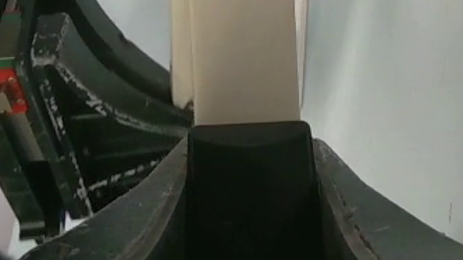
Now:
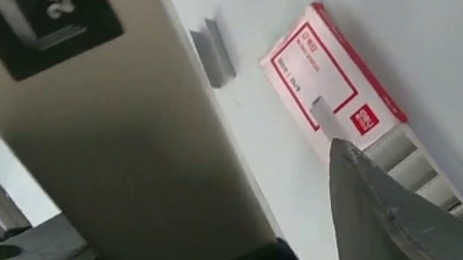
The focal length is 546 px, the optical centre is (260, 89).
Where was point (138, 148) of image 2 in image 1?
moved
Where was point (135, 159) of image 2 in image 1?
moved
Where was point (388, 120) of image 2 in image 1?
out of view
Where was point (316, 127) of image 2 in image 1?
out of view
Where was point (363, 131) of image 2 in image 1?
out of view
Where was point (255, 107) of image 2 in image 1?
out of view
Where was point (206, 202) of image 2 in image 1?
moved
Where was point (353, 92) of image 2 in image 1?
out of view
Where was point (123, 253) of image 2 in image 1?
on the gripper
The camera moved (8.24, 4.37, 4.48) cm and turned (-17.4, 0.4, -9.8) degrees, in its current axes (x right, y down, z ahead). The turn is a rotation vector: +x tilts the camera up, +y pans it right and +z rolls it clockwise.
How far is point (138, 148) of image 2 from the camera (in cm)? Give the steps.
Match in image 1: it moved, so can't triangulate
Depth by eye ~ 6.7 cm
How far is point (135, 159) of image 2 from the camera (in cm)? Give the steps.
Match in image 1: it moved, so can't triangulate
Depth by eye ~ 6.8 cm
